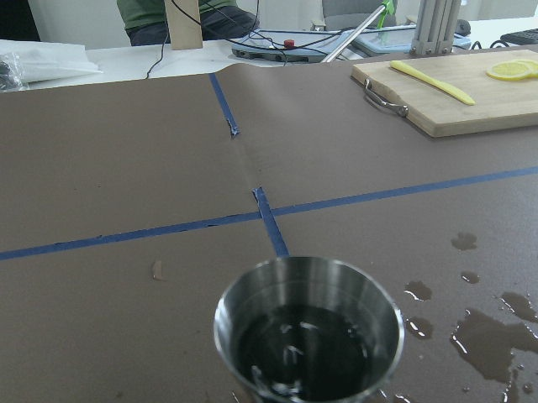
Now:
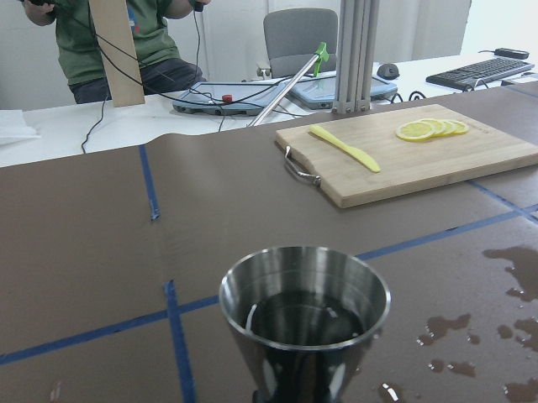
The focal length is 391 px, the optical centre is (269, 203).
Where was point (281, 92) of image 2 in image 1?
[344, 41]
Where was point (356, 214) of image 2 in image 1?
[450, 143]
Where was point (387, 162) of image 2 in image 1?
[480, 97]
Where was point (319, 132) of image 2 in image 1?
[401, 67]
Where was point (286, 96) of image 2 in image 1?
[348, 47]
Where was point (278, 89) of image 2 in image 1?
[341, 38]
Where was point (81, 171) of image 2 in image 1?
[154, 92]
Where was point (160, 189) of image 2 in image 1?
[236, 110]
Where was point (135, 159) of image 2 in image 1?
[207, 85]
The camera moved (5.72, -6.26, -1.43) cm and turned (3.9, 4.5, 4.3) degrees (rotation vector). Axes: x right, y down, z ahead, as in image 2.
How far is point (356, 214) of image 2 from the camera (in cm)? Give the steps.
Match in image 1: (450, 143)
Lens distortion: small
With the camera's turn undone = (450, 143) rotated by (-3.9, -4.5, -4.3) degrees = (409, 160)
Disparity in y = 160 − 214 = -54 px
Pixels from centre = 160 − 203 = -43 px
Depth = (focal length × move down − pixels from centre × move ahead) / disparity = (391 × (-6.26) − (-43) × (-1.43)) / (-54) = (-2447.66 − 61.49) / (-54) = -2509.15 / (-54) = 46.5 cm
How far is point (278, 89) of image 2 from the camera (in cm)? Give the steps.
Match in image 1: (341, 38)
Lens distortion: small
With the camera's turn undone = (341, 38) rotated by (-3.9, -4.5, -4.3) degrees = (297, 66)
Disparity in y = 66 − 89 = -23 px
Pixels from centre = 66 − 203 = -137 px
Depth = (focal length × move down − pixels from centre × move ahead) / disparity = (391 × (-6.26) − (-137) × (-1.43)) / (-23) = (-2447.66 − 195.91) / (-23) = -2643.57 / (-23) = 114.9 cm
